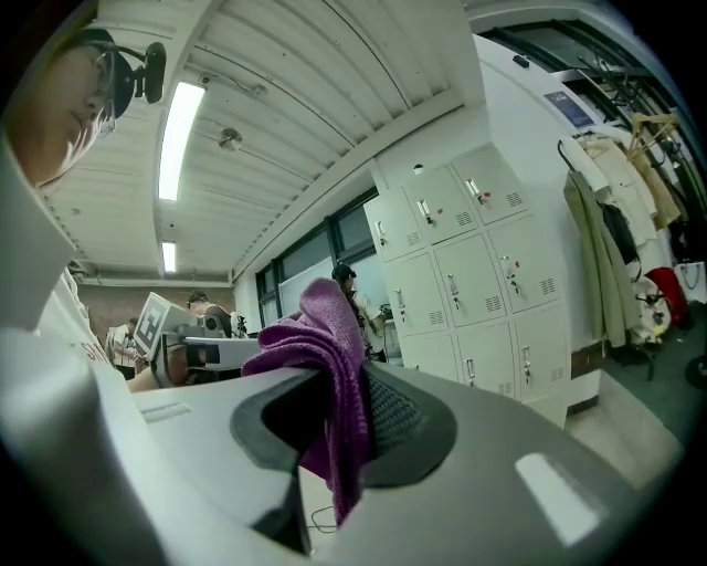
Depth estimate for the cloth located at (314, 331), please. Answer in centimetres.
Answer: 9.6 centimetres
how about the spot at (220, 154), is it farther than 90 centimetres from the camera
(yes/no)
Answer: yes
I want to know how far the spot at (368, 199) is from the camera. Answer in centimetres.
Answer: 212.0 centimetres
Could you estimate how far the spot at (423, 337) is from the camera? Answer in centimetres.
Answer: 86.0 centimetres
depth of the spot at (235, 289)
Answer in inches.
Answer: 167.0 inches
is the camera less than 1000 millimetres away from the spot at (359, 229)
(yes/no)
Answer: no
